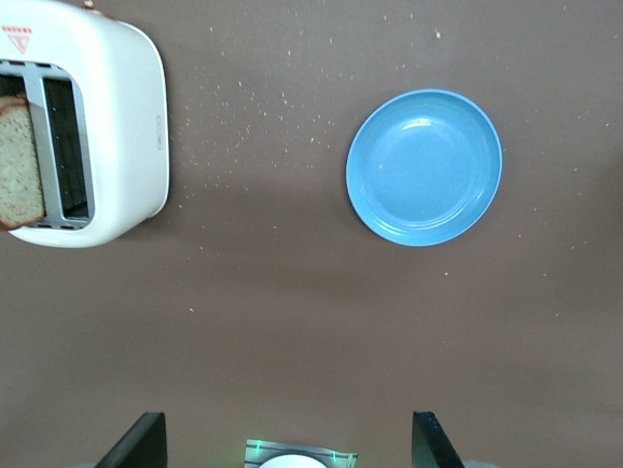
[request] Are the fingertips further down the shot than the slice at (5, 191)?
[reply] Yes.
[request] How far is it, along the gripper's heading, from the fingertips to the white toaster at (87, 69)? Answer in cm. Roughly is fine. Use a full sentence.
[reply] Ignoring sideways offset, the white toaster at (87, 69) is ahead of the fingertips along the gripper's axis by 21 cm.
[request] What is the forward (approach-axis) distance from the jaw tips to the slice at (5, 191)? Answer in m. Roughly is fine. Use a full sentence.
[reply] The remaining forward travel before the fingers are even with the slice at (5, 191) is 0.20 m.
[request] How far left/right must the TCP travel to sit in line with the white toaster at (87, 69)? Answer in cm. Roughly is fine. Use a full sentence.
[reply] Laterally, the white toaster at (87, 69) lies away from the gripper tips by 19 cm left.
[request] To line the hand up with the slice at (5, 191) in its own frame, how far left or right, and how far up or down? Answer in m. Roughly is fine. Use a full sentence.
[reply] To line the gripper up with the slice at (5, 191) in its own frame, it should move 0.25 m left and 0.11 m up.
